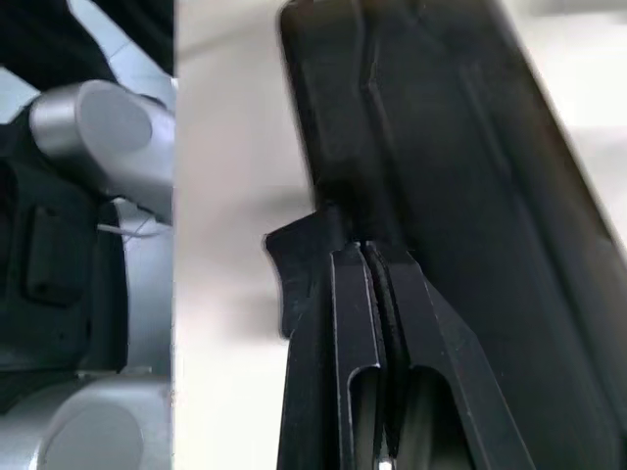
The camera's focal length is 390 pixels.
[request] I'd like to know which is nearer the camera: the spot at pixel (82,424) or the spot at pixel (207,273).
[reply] The spot at pixel (207,273).
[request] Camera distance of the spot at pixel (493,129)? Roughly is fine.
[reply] 5 inches.
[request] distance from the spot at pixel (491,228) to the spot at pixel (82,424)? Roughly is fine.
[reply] 10 inches.
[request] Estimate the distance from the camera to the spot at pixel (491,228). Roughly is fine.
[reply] 4 inches.
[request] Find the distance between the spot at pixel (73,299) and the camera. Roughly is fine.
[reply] 10 inches.
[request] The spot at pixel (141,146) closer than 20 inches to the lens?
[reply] Yes.
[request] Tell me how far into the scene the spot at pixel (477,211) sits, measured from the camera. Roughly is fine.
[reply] 5 inches.
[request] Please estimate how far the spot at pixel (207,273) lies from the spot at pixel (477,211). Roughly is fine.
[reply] 5 inches.
